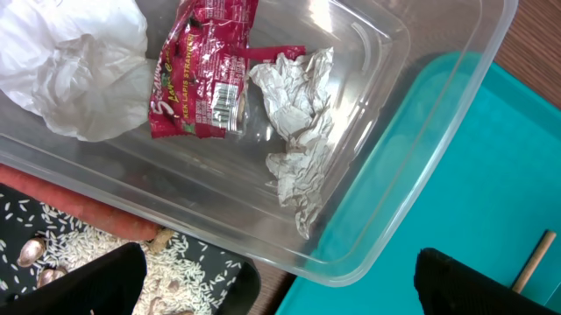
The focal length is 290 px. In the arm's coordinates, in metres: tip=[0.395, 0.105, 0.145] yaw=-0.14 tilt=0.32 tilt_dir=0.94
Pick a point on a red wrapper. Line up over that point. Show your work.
Red wrapper: at (205, 56)
Spot straight below the gripper: (253, 168)
Gap right in the image ≈ -0.034 m
Gap up in the image ≈ 0.084 m
Image right, in the arm's axes = (cos(yaw), sin(yaw)) = (cos(-0.14), sin(-0.14)) = (0.990, -0.140)
Image up, in the arm's axes = (-sin(yaw), cos(yaw)) = (0.140, 0.990)
Move = gap right * image right + gap up * image up = -0.034 * (0.990, -0.140) + 0.084 * (0.140, 0.990) = (-0.022, 0.088) m
Target = tip + move = (0.395, 0.105) + (-0.022, 0.088) = (0.373, 0.193) m
Distance to move = sqrt((-0.022)^2 + 0.088^2) = 0.091 m
Lined up before the move (within 0.02 m)? 0.091 >= 0.02, so no
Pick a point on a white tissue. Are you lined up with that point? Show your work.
White tissue: at (291, 81)
Spot straight below the gripper: (253, 168)
Gap right in the image ≈ 0.027 m
Gap up in the image ≈ 0.068 m
Image right, in the arm's axes = (cos(yaw), sin(yaw)) = (cos(-0.14), sin(-0.14)) = (0.990, -0.140)
Image up, in the arm's axes = (-sin(yaw), cos(yaw)) = (0.140, 0.990)
Move = gap right * image right + gap up * image up = 0.027 * (0.990, -0.140) + 0.068 * (0.140, 0.990) = (0.036, 0.064) m
Target = tip + move = (0.395, 0.105) + (0.036, 0.064) = (0.431, 0.169) m
Distance to move = sqrt(0.036^2 + 0.064^2) = 0.073 m
Lined up (within 0.02 m)? 0.073 >= 0.02, so no
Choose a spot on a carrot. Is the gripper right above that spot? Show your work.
Carrot: at (102, 215)
Spot straight below the gripper: (253, 168)
Gap right in the image ≈ -0.111 m
Gap up in the image ≈ -0.029 m
Image right, in the arm's axes = (cos(yaw), sin(yaw)) = (cos(-0.14), sin(-0.14)) = (0.990, -0.140)
Image up, in the arm's axes = (-sin(yaw), cos(yaw)) = (0.140, 0.990)
Move = gap right * image right + gap up * image up = -0.111 * (0.990, -0.140) + (-0.029) * (0.140, 0.990) = (-0.114, -0.013) m
Target = tip + move = (0.395, 0.105) + (-0.114, -0.013) = (0.281, 0.092) m
Distance to move = sqrt((-0.114)^2 + (-0.013)^2) = 0.115 m
Lined up (within 0.02 m)? 0.115 >= 0.02, so no
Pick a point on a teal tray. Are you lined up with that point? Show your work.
Teal tray: at (486, 209)
Spot straight below the gripper: (253, 168)
Gap right in the image ≈ 0.232 m
Gap up in the image ≈ -0.048 m
Image right, in the arm's axes = (cos(yaw), sin(yaw)) = (cos(-0.14), sin(-0.14)) = (0.990, -0.140)
Image up, in the arm's axes = (-sin(yaw), cos(yaw)) = (0.140, 0.990)
Move = gap right * image right + gap up * image up = 0.232 * (0.990, -0.140) + (-0.048) * (0.140, 0.990) = (0.223, -0.080) m
Target = tip + move = (0.395, 0.105) + (0.223, -0.080) = (0.618, 0.025) m
Distance to move = sqrt(0.223^2 + (-0.080)^2) = 0.237 m
Lined up (within 0.02 m)? 0.237 >= 0.02, so no
